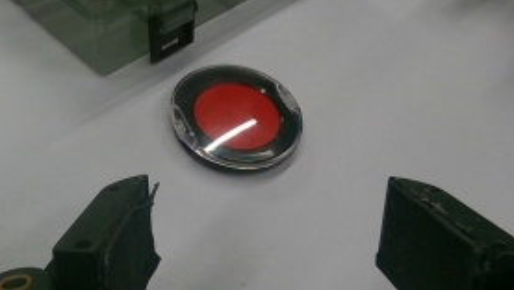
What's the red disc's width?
about 39 mm
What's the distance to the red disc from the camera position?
about 186 mm
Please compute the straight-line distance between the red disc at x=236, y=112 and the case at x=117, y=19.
about 64 mm
